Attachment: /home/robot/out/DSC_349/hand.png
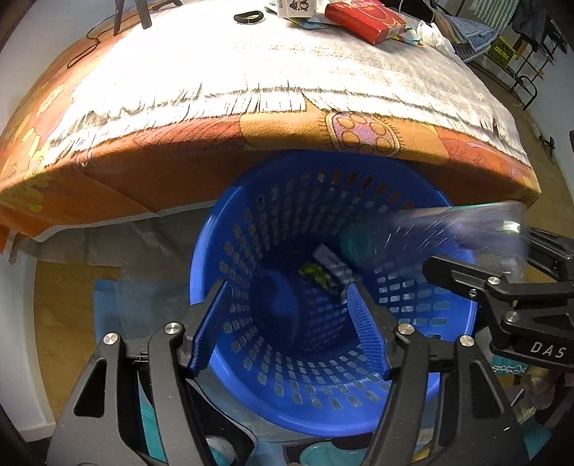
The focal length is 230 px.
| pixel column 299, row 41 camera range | 16.4cm. |
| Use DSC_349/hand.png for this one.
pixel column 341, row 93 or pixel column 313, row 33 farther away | Pixel column 313, row 33. |
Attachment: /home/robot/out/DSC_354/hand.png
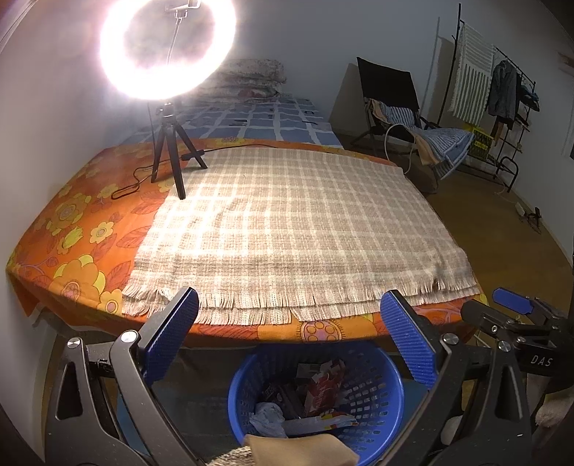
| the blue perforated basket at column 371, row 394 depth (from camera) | 31.1cm. |
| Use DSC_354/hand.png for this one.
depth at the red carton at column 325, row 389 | 33.7cm. |
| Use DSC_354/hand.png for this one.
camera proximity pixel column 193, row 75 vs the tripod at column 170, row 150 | Pixel column 193, row 75. |
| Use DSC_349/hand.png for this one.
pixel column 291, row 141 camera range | 13.1cm. |
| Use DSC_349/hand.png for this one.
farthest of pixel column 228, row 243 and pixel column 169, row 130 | Pixel column 228, row 243. |
